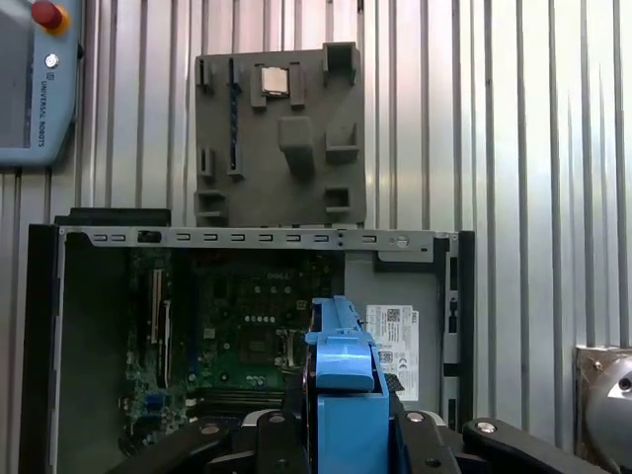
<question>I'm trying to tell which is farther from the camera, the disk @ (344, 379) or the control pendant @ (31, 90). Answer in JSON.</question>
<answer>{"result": "control pendant"}</answer>
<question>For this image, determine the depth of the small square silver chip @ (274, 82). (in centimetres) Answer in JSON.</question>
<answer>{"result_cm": 47.6}</answer>
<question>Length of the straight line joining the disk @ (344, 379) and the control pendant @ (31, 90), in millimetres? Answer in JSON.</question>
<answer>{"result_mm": 544}</answer>
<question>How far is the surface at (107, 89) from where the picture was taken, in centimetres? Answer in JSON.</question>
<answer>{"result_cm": 50.0}</answer>
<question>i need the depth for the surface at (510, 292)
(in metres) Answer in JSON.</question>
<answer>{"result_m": 0.480}</answer>
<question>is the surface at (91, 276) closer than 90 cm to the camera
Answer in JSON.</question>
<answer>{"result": true}</answer>
